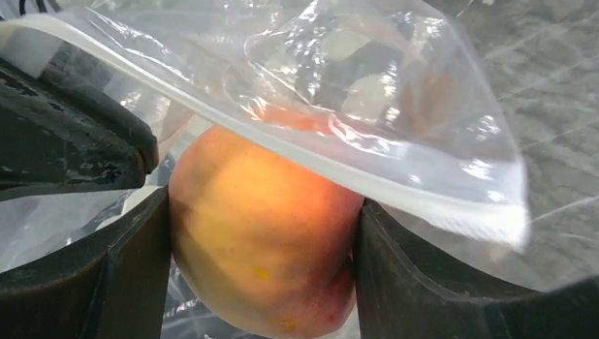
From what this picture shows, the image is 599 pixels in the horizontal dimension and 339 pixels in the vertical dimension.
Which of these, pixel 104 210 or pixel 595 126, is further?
pixel 104 210

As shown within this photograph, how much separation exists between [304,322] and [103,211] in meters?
0.34

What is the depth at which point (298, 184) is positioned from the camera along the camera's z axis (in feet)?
0.39

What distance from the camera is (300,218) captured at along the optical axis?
0.380ft

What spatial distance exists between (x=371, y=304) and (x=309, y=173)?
0.04m

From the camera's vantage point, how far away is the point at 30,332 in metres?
0.06

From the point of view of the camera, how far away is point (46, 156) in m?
0.09

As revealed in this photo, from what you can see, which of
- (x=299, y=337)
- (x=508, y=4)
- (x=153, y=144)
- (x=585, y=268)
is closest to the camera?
(x=153, y=144)

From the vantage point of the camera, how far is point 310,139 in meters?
0.12

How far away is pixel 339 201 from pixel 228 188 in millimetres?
32

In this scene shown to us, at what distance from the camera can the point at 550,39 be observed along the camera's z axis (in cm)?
26.4

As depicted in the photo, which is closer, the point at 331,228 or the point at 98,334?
the point at 98,334

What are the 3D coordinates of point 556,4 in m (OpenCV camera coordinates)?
(0.161, -0.104, 0.263)

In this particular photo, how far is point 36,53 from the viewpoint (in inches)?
3.35

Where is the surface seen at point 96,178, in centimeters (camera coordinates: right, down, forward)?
(-5.0, 0.2, 10.1)

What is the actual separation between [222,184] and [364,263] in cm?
4.8

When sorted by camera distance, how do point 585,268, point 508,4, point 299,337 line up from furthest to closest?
point 508,4
point 585,268
point 299,337

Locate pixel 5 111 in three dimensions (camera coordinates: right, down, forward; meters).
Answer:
(-0.062, -0.012, 0.084)

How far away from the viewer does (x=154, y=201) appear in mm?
125

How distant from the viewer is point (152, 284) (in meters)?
0.12

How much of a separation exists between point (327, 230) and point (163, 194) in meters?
0.06

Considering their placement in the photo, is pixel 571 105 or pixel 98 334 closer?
pixel 98 334
